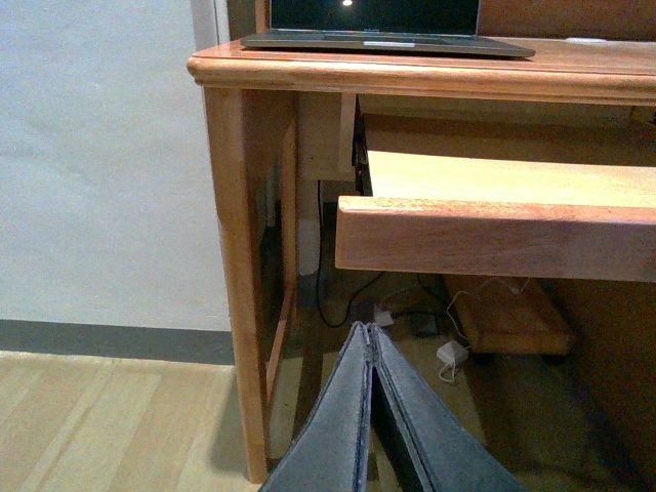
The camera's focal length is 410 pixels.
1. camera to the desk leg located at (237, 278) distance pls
51.2 cm, roughly.
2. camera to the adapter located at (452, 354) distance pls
97.0 cm, roughly.
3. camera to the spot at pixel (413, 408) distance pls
7.1 cm, roughly.
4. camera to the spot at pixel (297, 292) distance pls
110.9 cm, roughly.
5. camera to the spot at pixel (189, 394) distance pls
90.7 cm, roughly.
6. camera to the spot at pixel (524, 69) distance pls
36.7 cm, roughly.
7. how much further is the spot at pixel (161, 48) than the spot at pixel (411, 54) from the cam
I'd say 21.2 cm.
